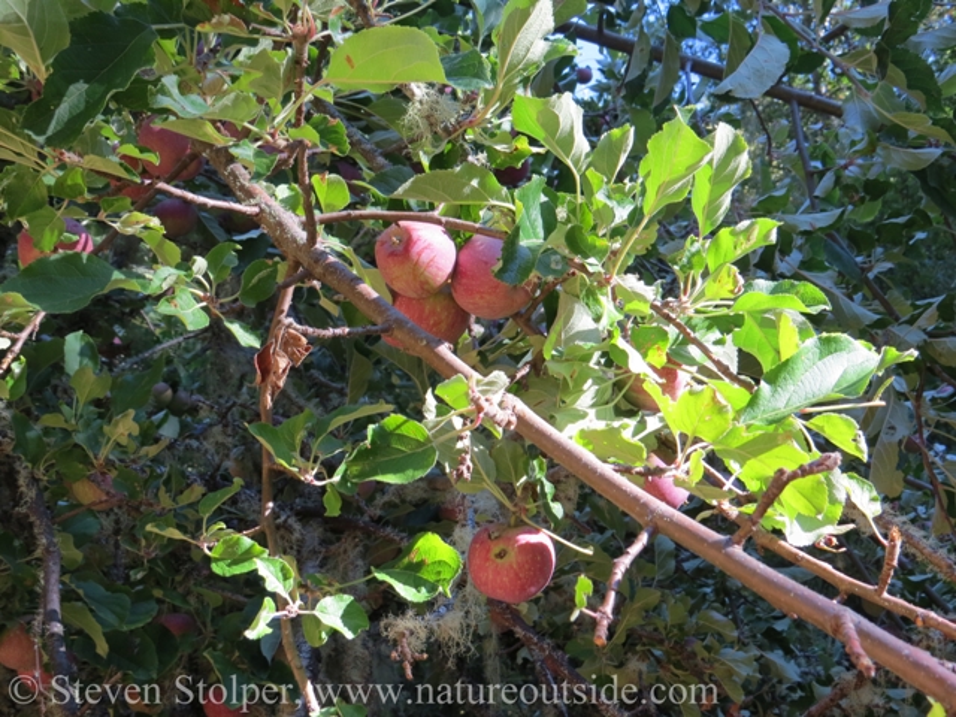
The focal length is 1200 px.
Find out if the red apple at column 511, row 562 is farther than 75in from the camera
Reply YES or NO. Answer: NO
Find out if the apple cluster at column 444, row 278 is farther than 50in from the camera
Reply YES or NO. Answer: NO
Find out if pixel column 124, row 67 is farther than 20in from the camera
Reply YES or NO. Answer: YES
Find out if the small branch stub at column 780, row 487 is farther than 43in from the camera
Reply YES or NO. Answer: NO
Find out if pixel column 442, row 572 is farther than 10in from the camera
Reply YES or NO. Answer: YES
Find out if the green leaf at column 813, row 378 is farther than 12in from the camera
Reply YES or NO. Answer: YES
